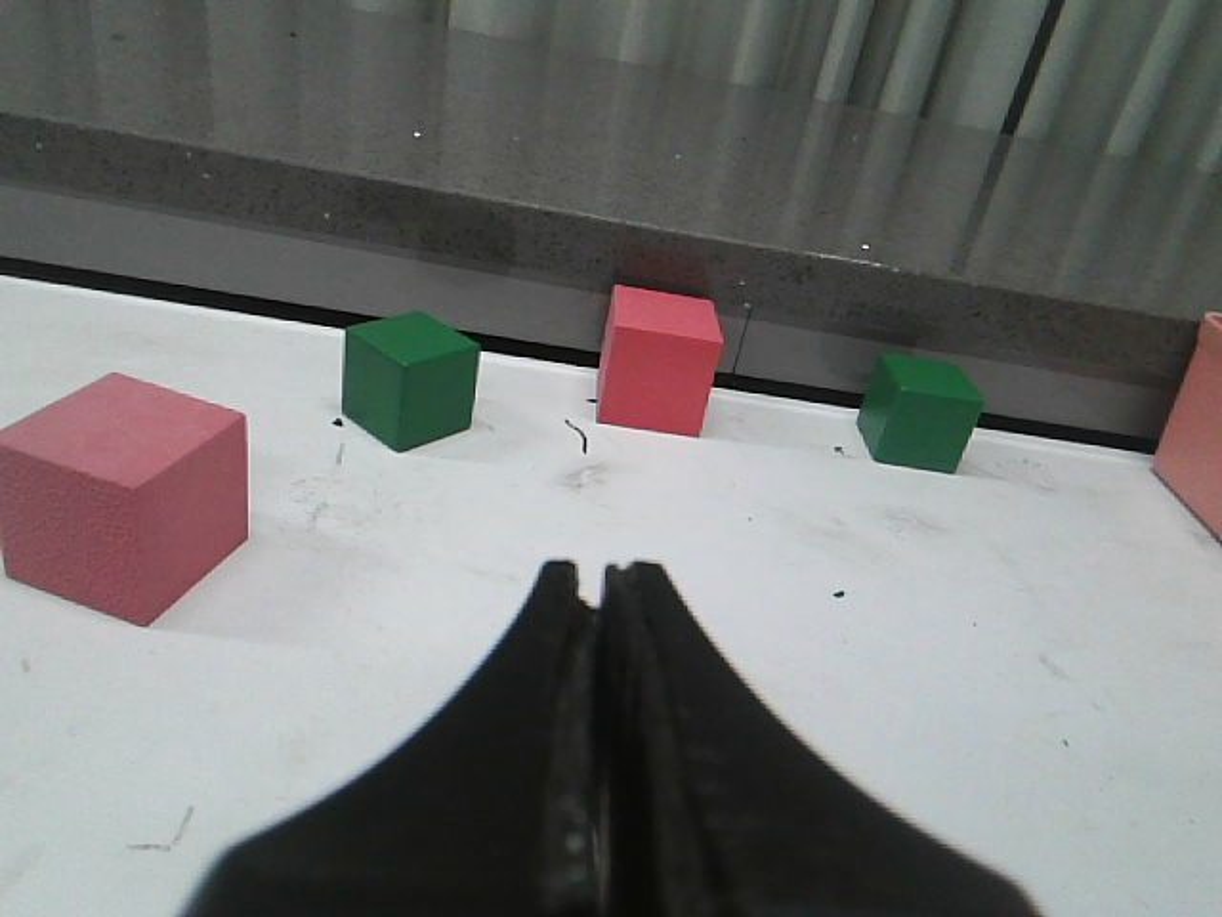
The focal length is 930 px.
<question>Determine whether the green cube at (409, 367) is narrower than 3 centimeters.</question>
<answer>no</answer>
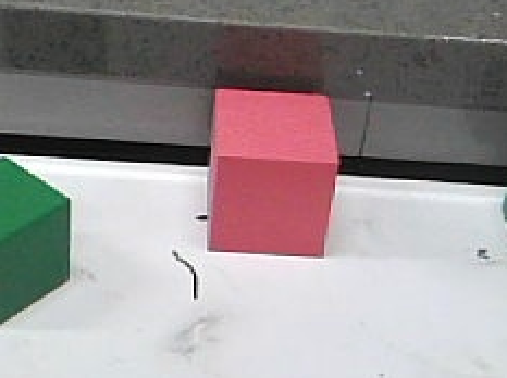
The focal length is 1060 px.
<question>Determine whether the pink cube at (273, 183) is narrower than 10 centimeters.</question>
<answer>yes</answer>
